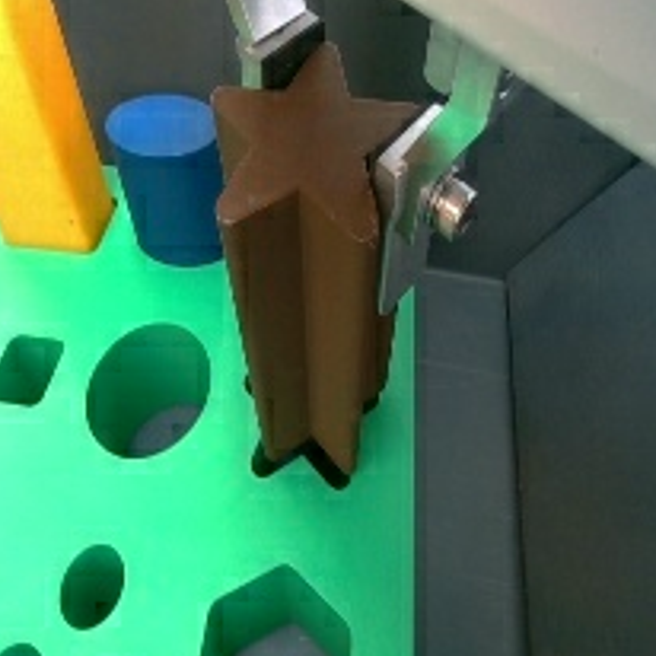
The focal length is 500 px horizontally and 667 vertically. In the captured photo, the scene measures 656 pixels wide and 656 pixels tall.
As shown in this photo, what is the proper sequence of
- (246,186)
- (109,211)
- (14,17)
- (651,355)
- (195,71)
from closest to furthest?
1. (246,186)
2. (14,17)
3. (651,355)
4. (109,211)
5. (195,71)

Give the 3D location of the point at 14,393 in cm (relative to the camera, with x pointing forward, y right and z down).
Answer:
(22.7, -14.7, 2.3)

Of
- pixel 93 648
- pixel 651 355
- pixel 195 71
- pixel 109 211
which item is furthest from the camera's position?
pixel 195 71

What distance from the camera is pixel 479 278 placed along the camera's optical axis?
1.022 ft

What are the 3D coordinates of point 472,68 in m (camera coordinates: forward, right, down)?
(0.098, 0.028, -0.038)

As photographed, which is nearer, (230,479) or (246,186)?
(246,186)

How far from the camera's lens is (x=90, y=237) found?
24.8 centimetres

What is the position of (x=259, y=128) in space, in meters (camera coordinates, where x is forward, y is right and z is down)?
(0.133, -0.018, -0.040)

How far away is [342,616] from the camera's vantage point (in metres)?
0.165

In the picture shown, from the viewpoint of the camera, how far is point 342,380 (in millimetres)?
151

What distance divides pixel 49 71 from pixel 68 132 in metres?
0.022

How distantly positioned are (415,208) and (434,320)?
0.184 m

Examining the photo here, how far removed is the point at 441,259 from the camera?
31.1 cm

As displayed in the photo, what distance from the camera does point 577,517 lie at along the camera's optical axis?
209mm

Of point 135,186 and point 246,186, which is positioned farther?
point 135,186

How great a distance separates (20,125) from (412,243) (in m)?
0.180

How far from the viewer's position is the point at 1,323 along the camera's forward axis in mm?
226

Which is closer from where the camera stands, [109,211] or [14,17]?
[14,17]

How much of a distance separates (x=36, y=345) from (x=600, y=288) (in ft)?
0.889

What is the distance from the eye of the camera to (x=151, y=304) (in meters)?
0.232

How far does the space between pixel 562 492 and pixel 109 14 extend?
30.5cm

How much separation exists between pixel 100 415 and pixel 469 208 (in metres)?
0.178

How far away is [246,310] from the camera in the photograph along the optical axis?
0.436 feet
